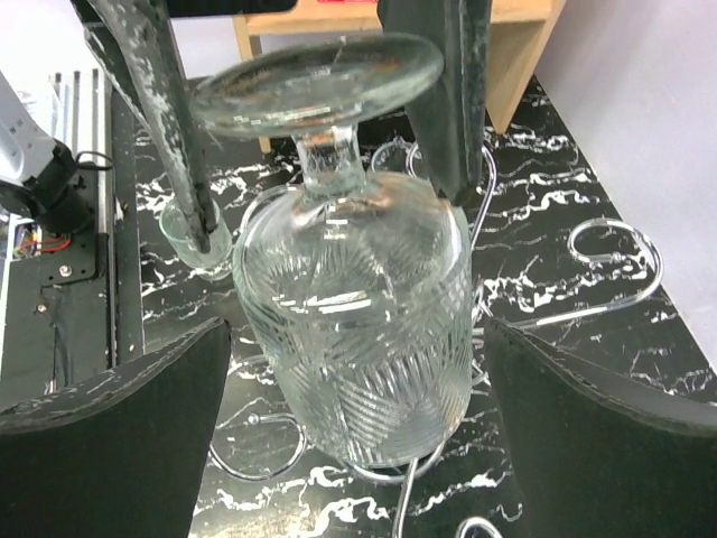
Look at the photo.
> Of the spot at (549, 270) and the spot at (196, 209), which has the smaller depth?
A: the spot at (196, 209)
B: the spot at (549, 270)
A
> How far is the spot at (636, 336) from where the picture was taken?
A: 1.136 m
B: 0.583 m
B
> How far is the spot at (469, 77) to the spot at (651, 28)?
A: 1.135 m
B: 0.351 m
C: 0.631 m
D: 0.195 m
C
> At what distance from the camera does the spot at (469, 77) appear?
A: 0.020 m
B: 0.043 m
C: 0.093 m
D: 0.203 m
C
